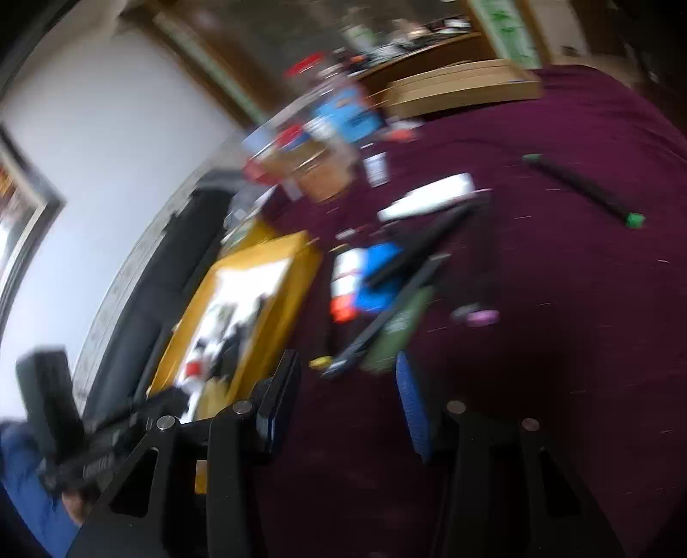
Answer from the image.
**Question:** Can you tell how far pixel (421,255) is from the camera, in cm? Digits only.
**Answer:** 21.9

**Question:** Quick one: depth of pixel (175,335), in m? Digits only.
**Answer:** 0.362

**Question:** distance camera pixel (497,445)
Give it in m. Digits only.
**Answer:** 0.060

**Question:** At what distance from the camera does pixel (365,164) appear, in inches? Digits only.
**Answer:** 16.8

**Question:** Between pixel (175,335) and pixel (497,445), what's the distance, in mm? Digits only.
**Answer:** 442

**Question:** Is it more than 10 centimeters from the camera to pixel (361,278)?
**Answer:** Yes.

